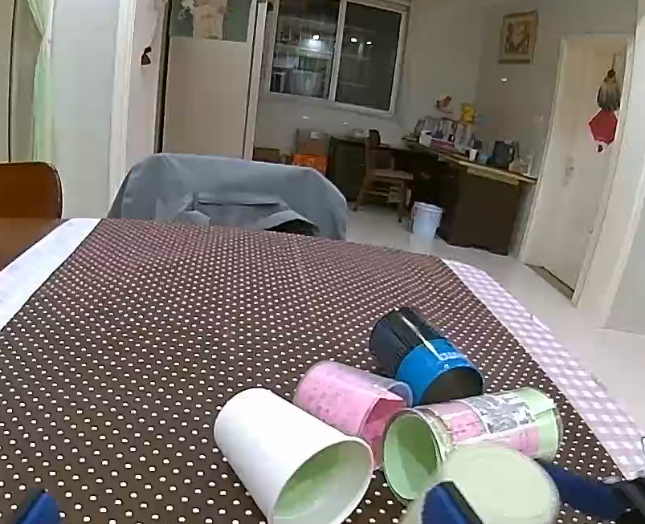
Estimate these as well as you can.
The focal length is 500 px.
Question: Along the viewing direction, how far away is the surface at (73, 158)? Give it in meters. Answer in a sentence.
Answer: In camera coordinates, the surface at (73, 158) has a depth of 2.19 meters.

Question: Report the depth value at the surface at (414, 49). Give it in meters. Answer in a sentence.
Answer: The distance between the lens and the surface at (414, 49) is 5.00 meters.

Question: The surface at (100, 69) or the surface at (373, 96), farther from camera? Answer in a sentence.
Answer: For the surface at (100, 69) versus the surface at (373, 96), the deeper object is the surface at (373, 96).

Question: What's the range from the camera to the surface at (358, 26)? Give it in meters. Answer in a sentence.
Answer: The surface at (358, 26) lies at roughly 4.89 meters from the camera.

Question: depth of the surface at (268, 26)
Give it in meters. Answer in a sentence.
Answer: Relative to the camera, the surface at (268, 26) sits at a depth of 4.74 meters.

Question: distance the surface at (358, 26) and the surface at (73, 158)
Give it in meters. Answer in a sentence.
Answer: From the surface at (358, 26) to the surface at (73, 158) it is 3.74 meters.

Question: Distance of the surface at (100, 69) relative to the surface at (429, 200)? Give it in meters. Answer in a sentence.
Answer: The 3D distance between the surface at (429, 200) and the surface at (100, 69) comes to 3.24 meters.

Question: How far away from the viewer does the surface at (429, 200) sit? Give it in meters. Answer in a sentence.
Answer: Seen from the camera, the surface at (429, 200) lies at a depth of 4.59 meters.

